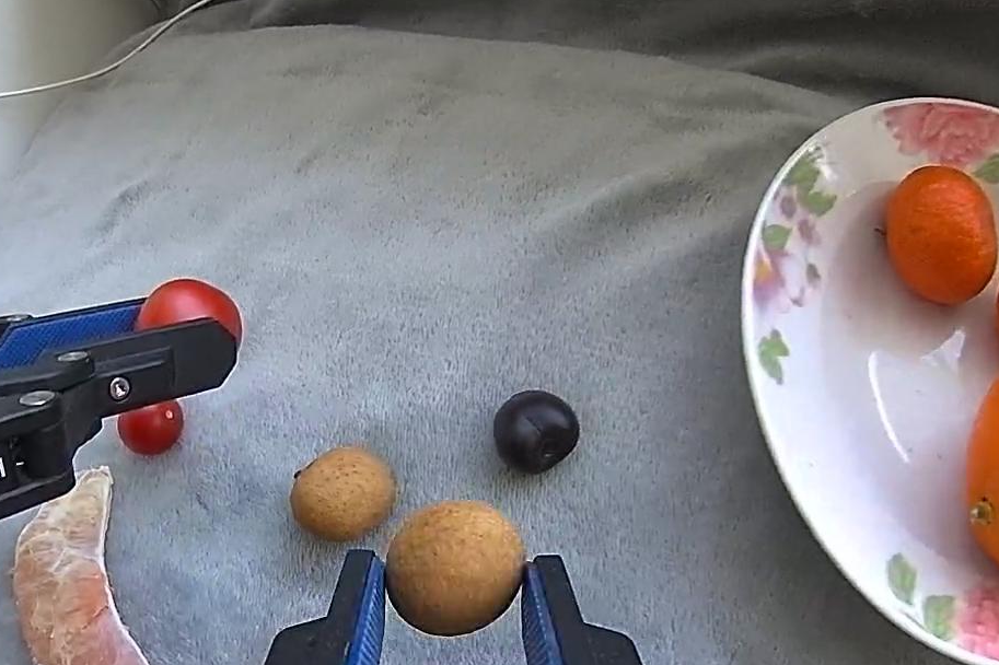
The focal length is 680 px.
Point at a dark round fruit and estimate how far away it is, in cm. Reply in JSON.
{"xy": [535, 426], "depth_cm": 18.1}
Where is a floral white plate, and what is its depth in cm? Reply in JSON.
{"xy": [869, 381], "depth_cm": 16.6}
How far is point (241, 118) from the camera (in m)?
0.296
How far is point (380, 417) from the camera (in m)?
0.213
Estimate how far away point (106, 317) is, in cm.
17.8
